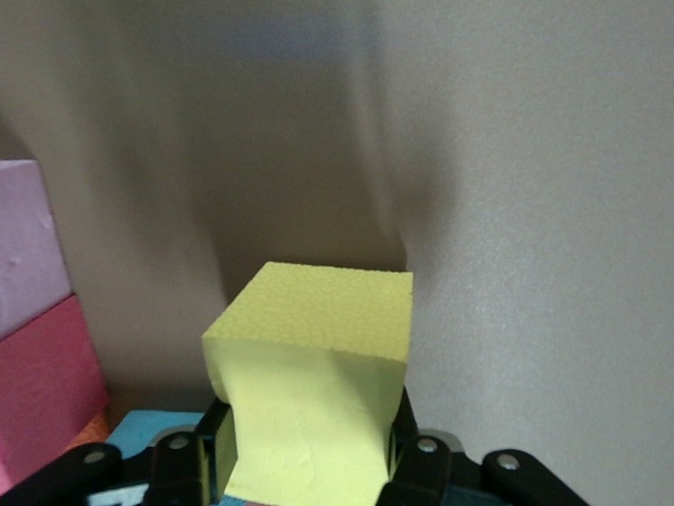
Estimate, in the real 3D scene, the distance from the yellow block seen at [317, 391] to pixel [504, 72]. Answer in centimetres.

12.2 centimetres

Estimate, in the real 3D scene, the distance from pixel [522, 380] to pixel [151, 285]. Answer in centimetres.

16.9 centimetres

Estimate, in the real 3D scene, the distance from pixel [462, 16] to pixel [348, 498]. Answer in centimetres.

16.2 centimetres

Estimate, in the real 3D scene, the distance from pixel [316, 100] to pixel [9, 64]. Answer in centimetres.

12.0 centimetres

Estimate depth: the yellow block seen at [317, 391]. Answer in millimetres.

126 millimetres

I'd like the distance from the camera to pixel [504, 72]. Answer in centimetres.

15.0 centimetres

